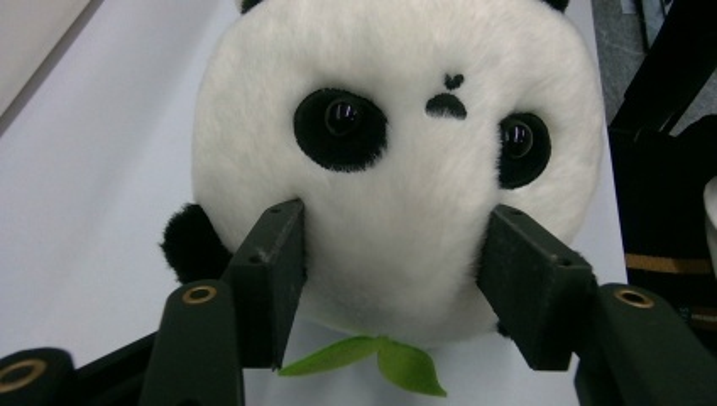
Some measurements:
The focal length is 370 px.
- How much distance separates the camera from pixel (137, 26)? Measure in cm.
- Measured from the camera, pixel (137, 26) is 25 centimeters away.
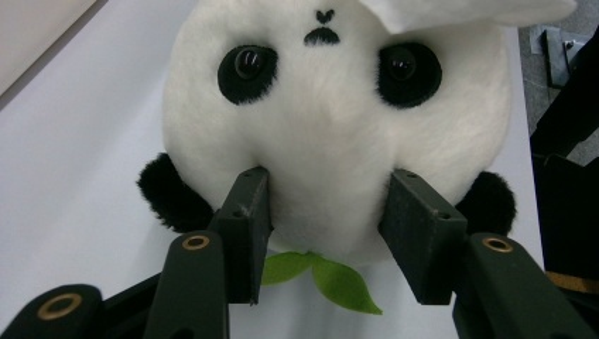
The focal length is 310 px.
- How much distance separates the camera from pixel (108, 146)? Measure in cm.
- Measured from the camera, pixel (108, 146) is 19 centimeters away.
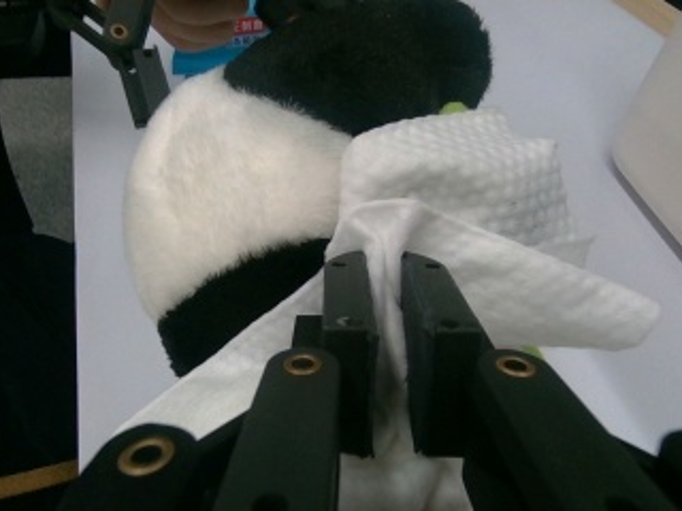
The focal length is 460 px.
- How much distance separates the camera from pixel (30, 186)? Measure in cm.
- Measured from the camera, pixel (30, 186) is 122 centimeters away.
